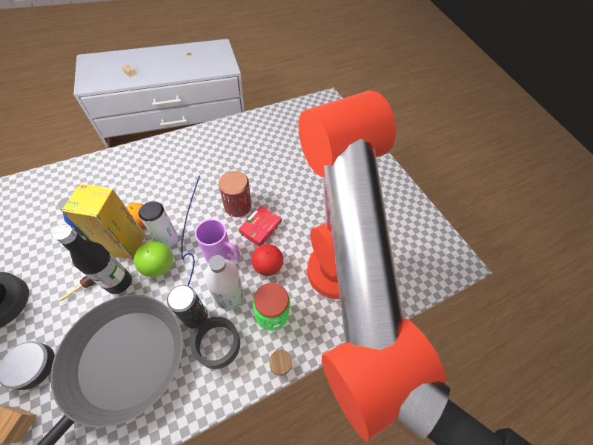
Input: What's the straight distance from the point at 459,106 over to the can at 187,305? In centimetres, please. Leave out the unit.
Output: 234.1
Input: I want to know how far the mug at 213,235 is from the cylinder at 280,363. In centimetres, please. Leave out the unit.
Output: 33.3
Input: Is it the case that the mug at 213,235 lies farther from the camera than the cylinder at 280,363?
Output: Yes.
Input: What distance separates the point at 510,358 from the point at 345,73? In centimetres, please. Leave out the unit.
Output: 203.8
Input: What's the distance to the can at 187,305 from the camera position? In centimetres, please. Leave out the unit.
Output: 58.7
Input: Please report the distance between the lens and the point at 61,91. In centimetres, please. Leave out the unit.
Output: 208.1
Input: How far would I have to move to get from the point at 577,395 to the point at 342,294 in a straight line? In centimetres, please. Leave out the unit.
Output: 150.9
